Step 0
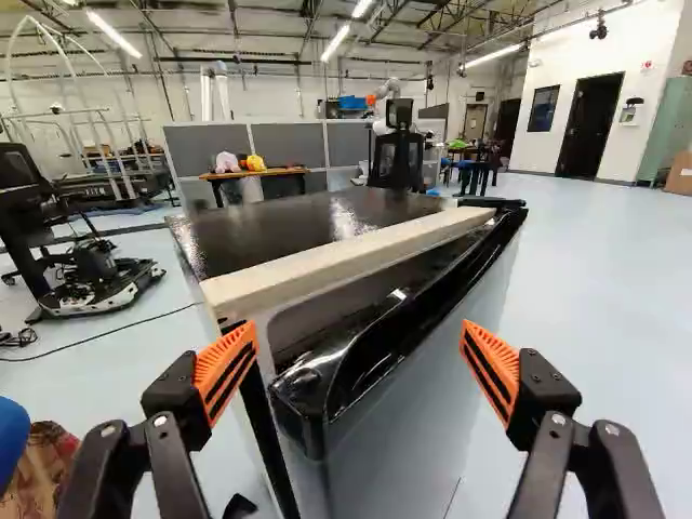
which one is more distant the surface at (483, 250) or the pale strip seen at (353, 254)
The surface at (483, 250), by depth.
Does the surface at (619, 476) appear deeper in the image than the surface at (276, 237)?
No
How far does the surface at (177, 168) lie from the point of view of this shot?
The depth is 101.2 inches.
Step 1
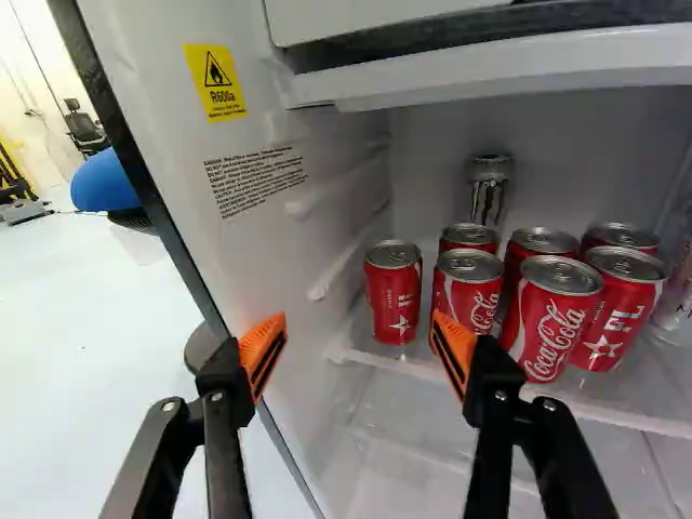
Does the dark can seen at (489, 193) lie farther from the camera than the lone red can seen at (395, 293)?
Yes
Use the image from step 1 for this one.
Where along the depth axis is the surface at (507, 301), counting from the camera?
Close to 9.2 inches.
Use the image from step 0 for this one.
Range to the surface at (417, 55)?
258.3 inches or so.
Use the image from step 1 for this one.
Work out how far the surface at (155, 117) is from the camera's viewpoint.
Looks like 4.2 inches.
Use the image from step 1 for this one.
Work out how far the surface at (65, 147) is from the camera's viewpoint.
180.8 inches, roughly.
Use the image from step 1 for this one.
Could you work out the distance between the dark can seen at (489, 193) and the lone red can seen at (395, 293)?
Looks like 7.9 inches.
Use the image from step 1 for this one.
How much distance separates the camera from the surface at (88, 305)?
Its depth is about 42.5 inches.
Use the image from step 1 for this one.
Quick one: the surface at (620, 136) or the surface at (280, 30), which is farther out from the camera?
The farther one is the surface at (620, 136).
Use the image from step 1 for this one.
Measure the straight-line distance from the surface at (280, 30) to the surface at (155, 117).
approx 3.4 inches
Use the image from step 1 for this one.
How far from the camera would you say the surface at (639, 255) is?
Its depth is about 8.1 inches.
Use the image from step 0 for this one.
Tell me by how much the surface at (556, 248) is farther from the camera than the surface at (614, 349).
43.1 inches, approximately.
